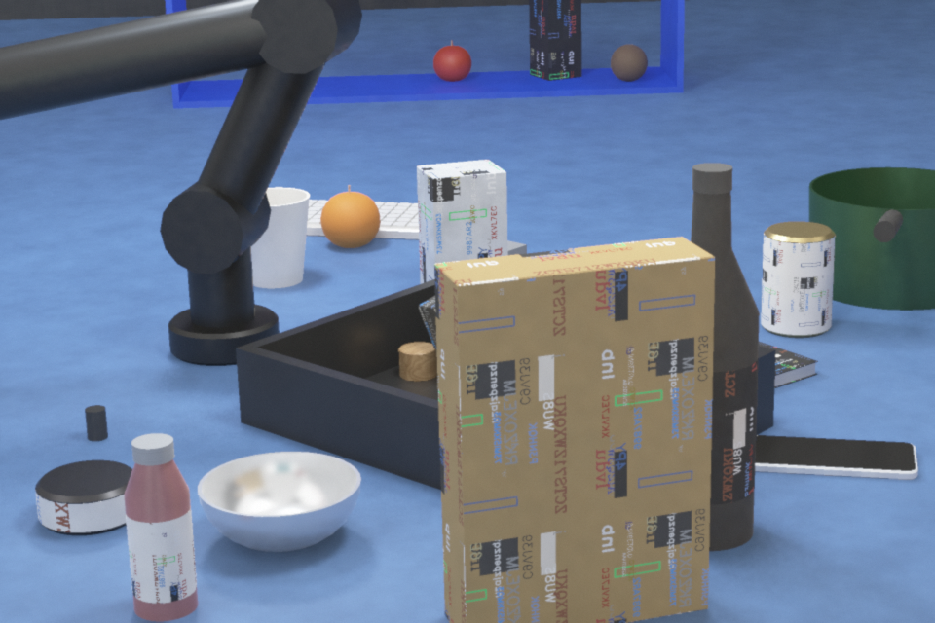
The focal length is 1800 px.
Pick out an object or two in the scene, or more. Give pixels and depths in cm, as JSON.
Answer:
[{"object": "cap", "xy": [96, 422], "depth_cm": 166.1}, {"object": "bowl", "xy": [279, 495], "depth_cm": 150.0}]

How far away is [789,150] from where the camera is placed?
273.4 centimetres

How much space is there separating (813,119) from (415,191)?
2.523ft

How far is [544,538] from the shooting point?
126.3cm

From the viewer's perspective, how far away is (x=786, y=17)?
156.39 inches

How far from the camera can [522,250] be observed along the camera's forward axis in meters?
2.078

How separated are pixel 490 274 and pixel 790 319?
0.756 meters

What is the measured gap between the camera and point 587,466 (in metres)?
1.257

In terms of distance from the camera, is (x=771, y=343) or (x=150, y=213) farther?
(x=150, y=213)

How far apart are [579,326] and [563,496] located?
0.125 metres

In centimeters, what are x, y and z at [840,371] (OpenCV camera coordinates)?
(37.3, 6.0, 179.9)

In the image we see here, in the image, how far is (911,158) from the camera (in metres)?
2.667

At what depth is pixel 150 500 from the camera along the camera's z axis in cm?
129.6

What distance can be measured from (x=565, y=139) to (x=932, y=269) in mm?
971

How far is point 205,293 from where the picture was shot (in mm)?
1857

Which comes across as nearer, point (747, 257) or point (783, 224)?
point (783, 224)

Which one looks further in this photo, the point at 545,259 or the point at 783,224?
the point at 783,224

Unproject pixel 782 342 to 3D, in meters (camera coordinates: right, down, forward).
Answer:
(0.331, 0.032, 1.888)
